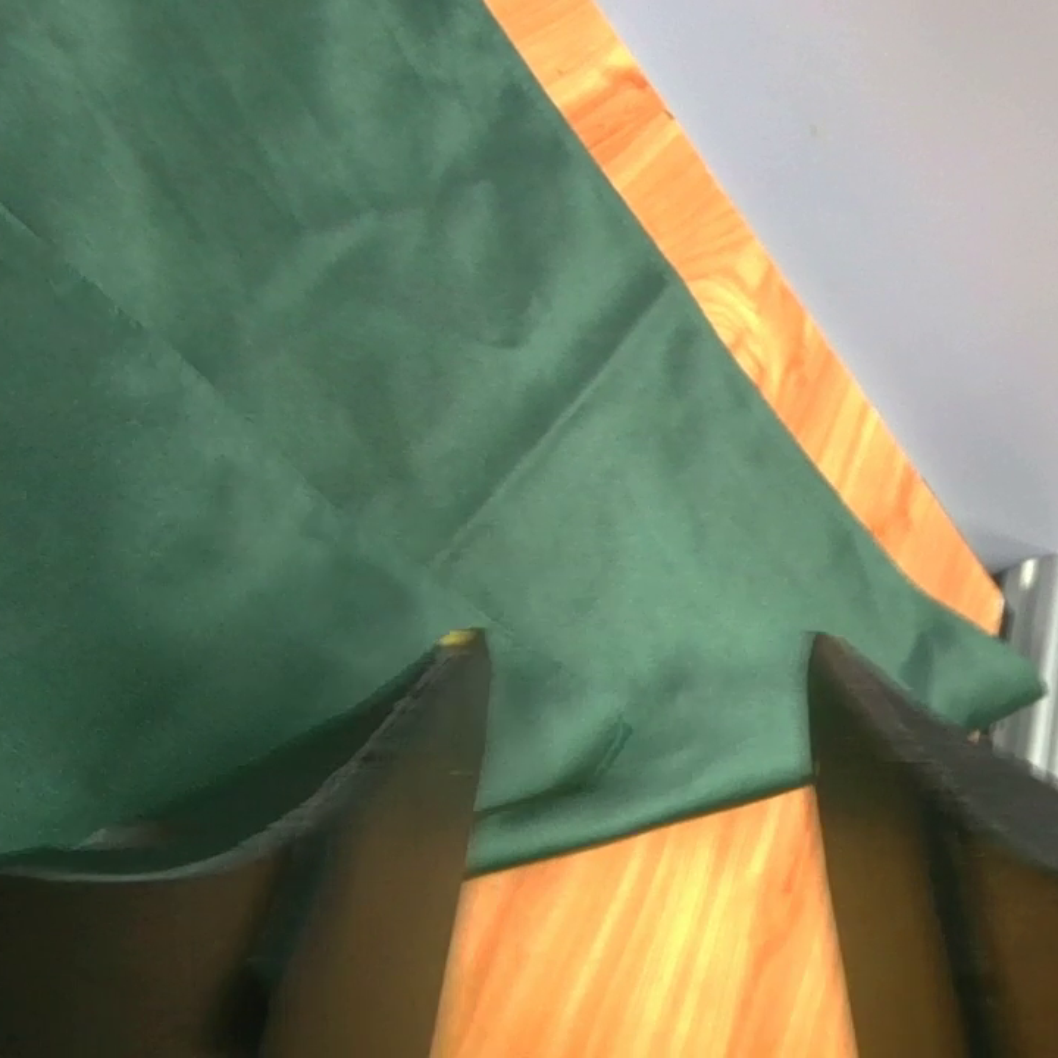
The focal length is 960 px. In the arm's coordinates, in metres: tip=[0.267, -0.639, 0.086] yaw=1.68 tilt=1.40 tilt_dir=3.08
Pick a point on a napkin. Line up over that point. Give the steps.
Napkin: pixel (138, 332)
Going straight down, the gripper lands at: (424, 733)
Gap right in the picture ≈ -0.070 m
Gap up in the picture ≈ 0.059 m
Picture right, in the arm's axes = (cos(yaw), sin(yaw)) = (cos(1.68), sin(1.68)) = (-0.109, 0.994)
Picture up, in the arm's axes = (-sin(yaw), cos(yaw)) = (-0.994, -0.109)
Move = gap right * picture right + gap up * picture up = -0.070 * (-0.109, 0.994) + 0.059 * (-0.994, -0.109) = (-0.051, -0.076) m
New position = tip + move = (0.267, -0.639) + (-0.051, -0.076) = (0.216, -0.715) m
Distance to move = sqrt((-0.051)^2 + (-0.076)^2) = 0.092 m
Lined up already (within 0.02 m)? 0.092 >= 0.02, so no
